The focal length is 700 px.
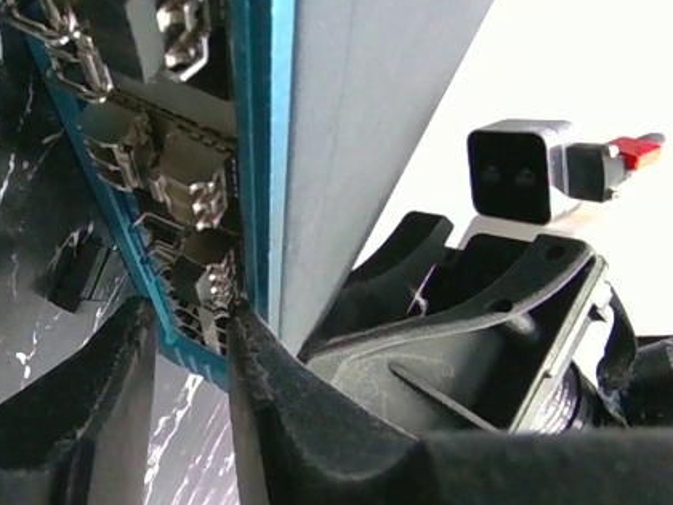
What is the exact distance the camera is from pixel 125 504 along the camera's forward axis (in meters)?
0.092

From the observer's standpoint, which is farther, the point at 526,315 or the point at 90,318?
the point at 526,315

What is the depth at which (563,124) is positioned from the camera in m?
0.328

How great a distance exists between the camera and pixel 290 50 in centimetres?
7.7

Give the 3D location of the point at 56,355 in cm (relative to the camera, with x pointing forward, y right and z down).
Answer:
(15.6, -6.6, 2.5)

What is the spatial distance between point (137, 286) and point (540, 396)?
157 millimetres

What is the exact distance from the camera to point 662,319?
78.0 cm

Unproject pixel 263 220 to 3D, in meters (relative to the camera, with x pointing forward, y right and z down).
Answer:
(0.108, -0.012, -0.005)

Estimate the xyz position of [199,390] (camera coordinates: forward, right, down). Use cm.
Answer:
(31.9, -6.4, 6.4)

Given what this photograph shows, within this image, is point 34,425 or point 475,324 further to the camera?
point 475,324

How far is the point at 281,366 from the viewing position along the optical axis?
0.343ft

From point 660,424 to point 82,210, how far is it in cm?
26.8

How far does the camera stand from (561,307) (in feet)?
0.880

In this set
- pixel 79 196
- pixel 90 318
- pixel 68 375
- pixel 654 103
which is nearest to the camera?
pixel 68 375

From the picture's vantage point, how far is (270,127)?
84 mm

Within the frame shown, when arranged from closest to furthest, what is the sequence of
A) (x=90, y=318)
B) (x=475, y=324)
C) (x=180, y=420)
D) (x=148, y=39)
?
(x=148, y=39), (x=90, y=318), (x=475, y=324), (x=180, y=420)

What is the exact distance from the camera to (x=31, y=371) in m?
0.145

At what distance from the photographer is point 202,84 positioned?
8.7 cm

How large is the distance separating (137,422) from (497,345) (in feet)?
0.597

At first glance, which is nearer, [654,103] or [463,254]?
[463,254]

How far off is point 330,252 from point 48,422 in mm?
115

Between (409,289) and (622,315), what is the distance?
87mm

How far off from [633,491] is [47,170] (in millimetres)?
107
